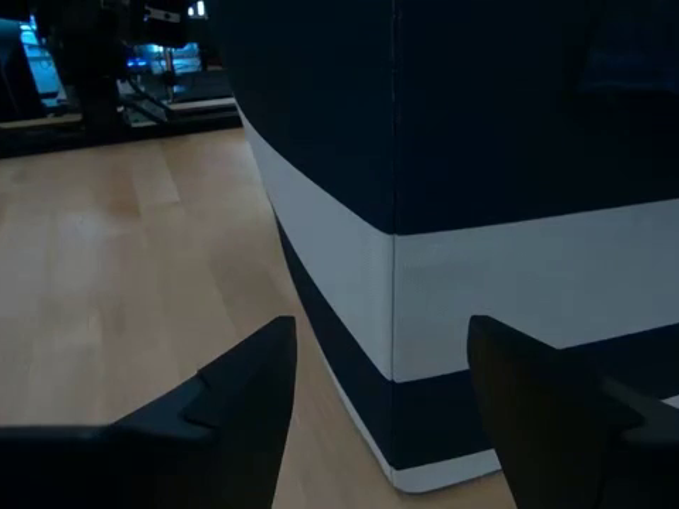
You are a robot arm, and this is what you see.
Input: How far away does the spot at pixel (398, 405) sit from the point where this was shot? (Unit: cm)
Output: around 17.0 cm
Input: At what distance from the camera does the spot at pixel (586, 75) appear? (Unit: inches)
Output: around 4.3 in
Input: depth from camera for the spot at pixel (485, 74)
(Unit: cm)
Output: around 10.3 cm
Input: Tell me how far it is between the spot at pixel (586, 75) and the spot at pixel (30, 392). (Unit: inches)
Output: around 12.6 in
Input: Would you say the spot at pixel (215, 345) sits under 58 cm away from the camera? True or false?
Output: true
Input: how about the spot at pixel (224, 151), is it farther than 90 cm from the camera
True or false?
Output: false
